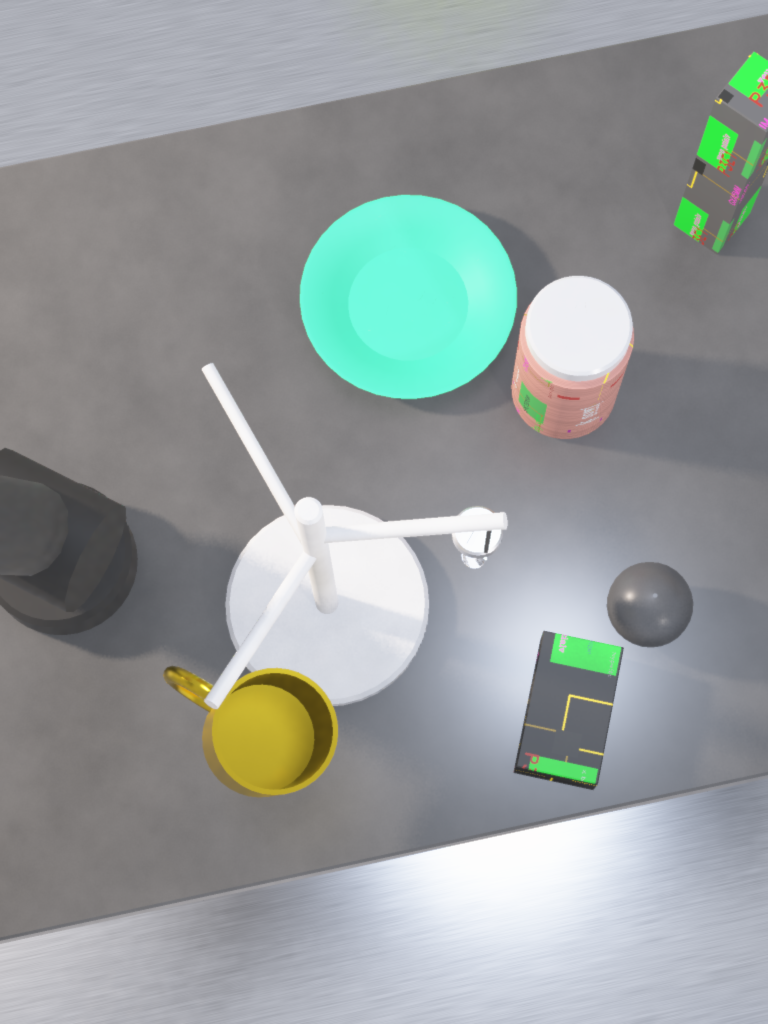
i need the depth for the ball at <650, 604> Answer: About 1.25 meters
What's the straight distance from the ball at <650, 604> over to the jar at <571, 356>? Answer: About 0.17 meters
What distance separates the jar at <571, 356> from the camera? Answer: About 1.21 meters
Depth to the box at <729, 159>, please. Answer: About 1.24 meters
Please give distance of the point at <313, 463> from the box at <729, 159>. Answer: About 0.35 meters
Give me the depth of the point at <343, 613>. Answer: About 1.29 meters
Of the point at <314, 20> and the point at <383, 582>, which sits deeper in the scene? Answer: The point at <314, 20>
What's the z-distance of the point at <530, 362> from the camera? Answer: About 1.23 meters
